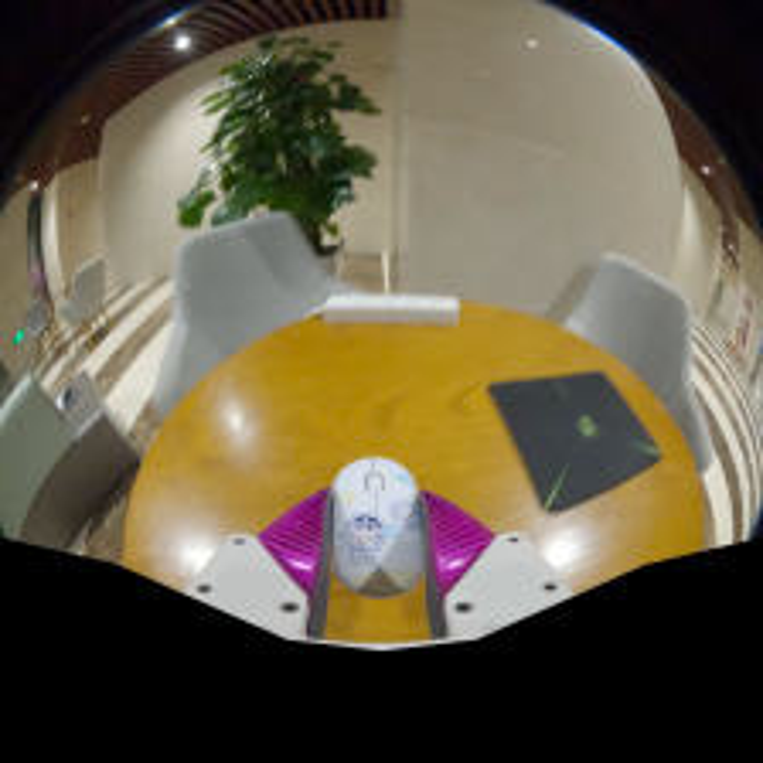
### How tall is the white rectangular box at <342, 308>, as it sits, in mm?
Its top is 29 mm up.

